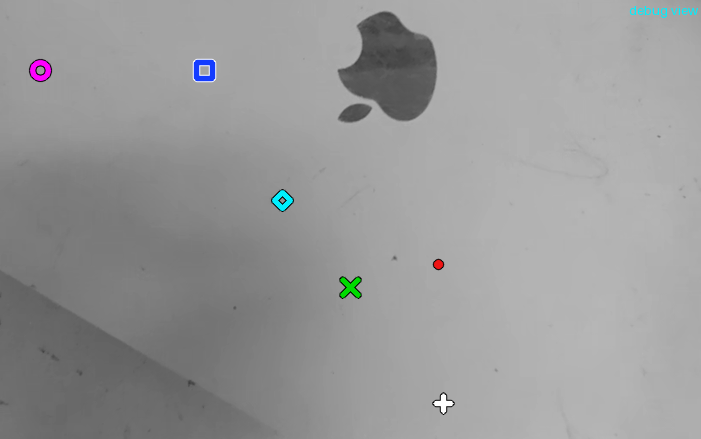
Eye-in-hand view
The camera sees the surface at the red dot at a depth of 18.2 cm.
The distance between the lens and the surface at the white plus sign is 18.1 cm.
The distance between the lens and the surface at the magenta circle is 15.5 cm.
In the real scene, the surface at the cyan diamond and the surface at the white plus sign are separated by 7.4 cm, point to point.
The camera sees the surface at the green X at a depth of 17.3 cm.
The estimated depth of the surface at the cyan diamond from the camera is 16.8 cm.
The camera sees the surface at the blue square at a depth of 16.5 cm.
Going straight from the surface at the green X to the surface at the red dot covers 2.9 cm.
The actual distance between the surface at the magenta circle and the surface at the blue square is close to 4.7 cm.
